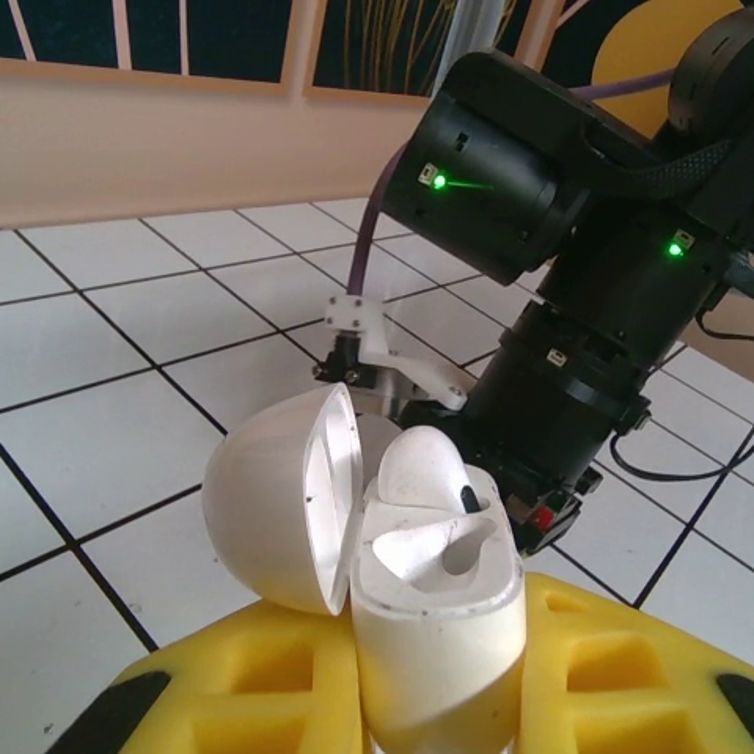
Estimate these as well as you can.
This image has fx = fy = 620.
How much is the width of the lid at (285, 478)?
A. 0.019 meters B. 0.033 meters
A

From the camera, how far is the lid at (285, 478)?
A. 0.032 meters B. 0.069 meters
B

